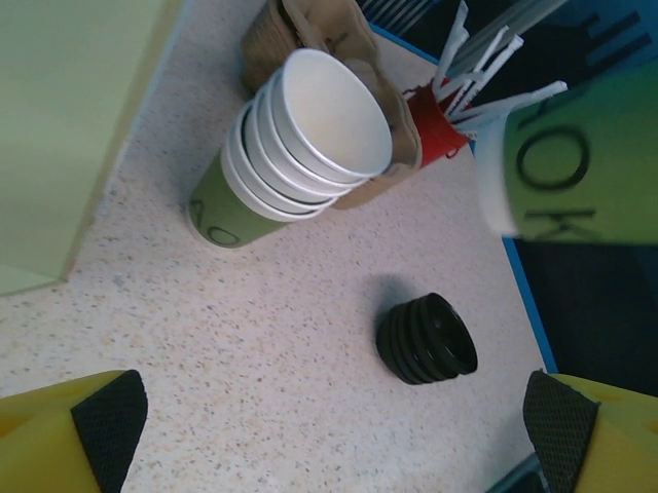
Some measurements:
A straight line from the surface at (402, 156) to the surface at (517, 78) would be 0.521 m long.
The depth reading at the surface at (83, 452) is 0.072 m.
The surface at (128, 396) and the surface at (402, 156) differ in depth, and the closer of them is the surface at (128, 396).
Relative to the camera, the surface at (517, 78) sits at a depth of 0.779 m.
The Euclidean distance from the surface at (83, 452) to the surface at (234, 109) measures 0.399 m.
